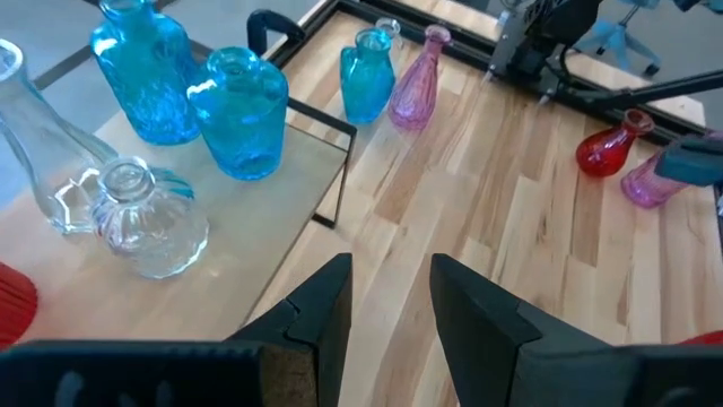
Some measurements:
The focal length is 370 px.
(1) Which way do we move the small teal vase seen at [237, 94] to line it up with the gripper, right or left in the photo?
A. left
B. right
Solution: B
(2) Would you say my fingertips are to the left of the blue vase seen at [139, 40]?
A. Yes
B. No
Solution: B
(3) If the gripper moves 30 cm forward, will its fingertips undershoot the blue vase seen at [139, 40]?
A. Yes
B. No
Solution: B
